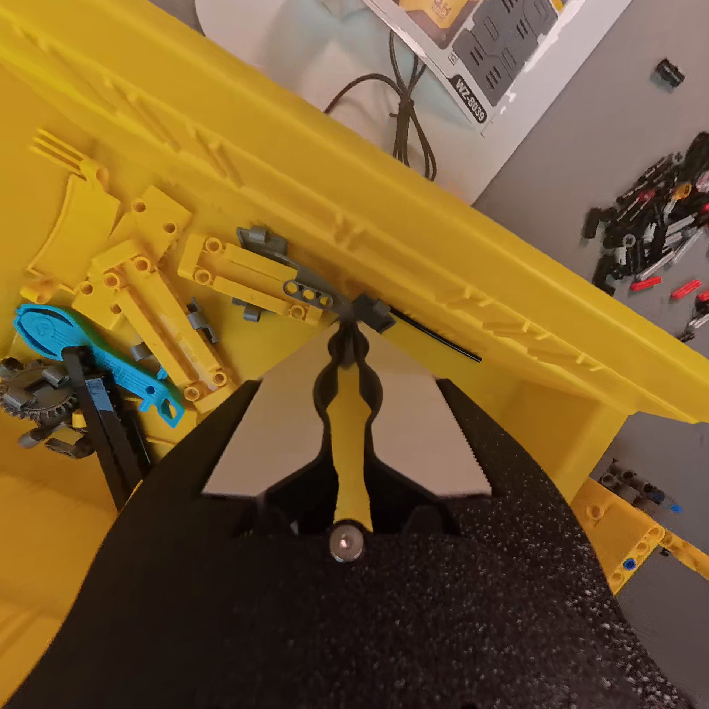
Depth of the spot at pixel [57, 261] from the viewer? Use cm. 14.7 cm
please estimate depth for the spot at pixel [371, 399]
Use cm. 10.5 cm
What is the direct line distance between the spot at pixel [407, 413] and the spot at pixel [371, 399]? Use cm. 2.2 cm
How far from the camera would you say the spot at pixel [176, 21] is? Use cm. 5.7 cm
